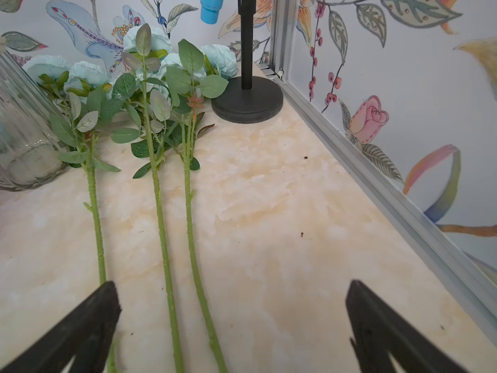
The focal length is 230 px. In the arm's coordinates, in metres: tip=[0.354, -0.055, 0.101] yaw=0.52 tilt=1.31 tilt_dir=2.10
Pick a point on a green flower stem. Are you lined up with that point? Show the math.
Green flower stem: pixel (145, 109)
Going straight down, the gripper lands at: (240, 356)
Gap right in the image ≈ -0.119 m
Gap up in the image ≈ 0.240 m
Image right, in the arm's axes = (cos(yaw), sin(yaw)) = (cos(0.52), sin(0.52)) = (0.868, 0.497)
Image up, in the arm's axes = (-sin(yaw), cos(yaw)) = (-0.497, 0.868)
Move = gap right × image right + gap up × image up = -0.119 × (0.868, 0.497) + 0.240 × (-0.497, 0.868) = (-0.223, 0.149) m
Goal = tip + move = (0.354, -0.055) + (-0.223, 0.149) = (0.131, 0.094) m
Distance to move = √((-0.223)² + 0.149²) = 0.268 m
Lined up (within 0.02 m)? 0.268 ≥ 0.02, so no
